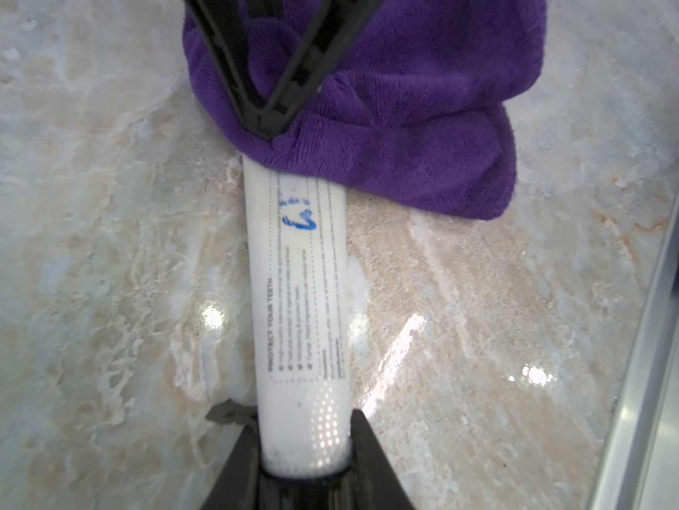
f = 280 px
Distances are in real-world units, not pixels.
Input: What distance is there between pixel x=405, y=422 and pixel x=435, y=421?
Output: 1.3 cm
Input: Distance from camera: which is greater, the cloth at x=414, y=132 or pixel x=57, y=405?
Output: the cloth at x=414, y=132
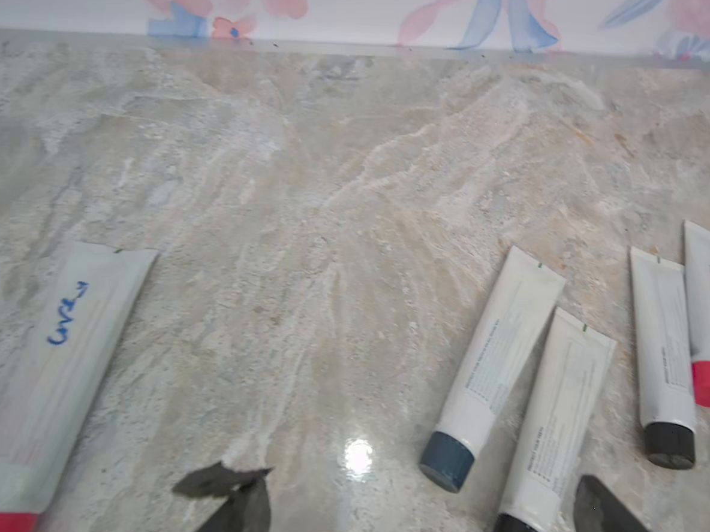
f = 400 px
Input: What distance is there between pixel x=5, y=108 and the table at x=322, y=165?
Output: 22.5 cm
Input: Distance from camera: which is greater, pixel x=5, y=108 or pixel x=550, y=436?
Output: pixel x=5, y=108
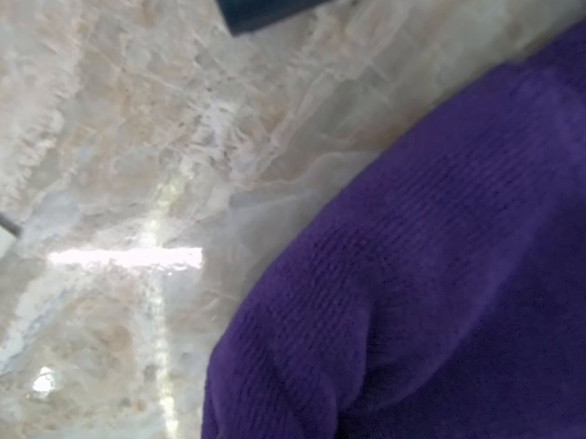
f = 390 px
Input: What distance is there between pixel x=140, y=423 and pixel x=74, y=374?
Output: 2.5 cm
Input: Distance from camera: which is greater, pixel x=305, y=427 or pixel x=140, y=423?
Output: pixel x=140, y=423
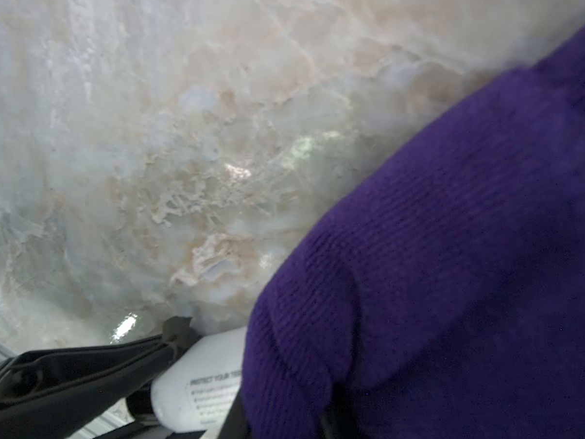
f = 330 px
Input: What distance is there between pixel x=357, y=21 and pixel x=387, y=104?
Output: 2.1 cm
Input: Distance from camera: which is greater, pixel x=387, y=104 or the tube at x=196, y=391?
Output: the tube at x=196, y=391
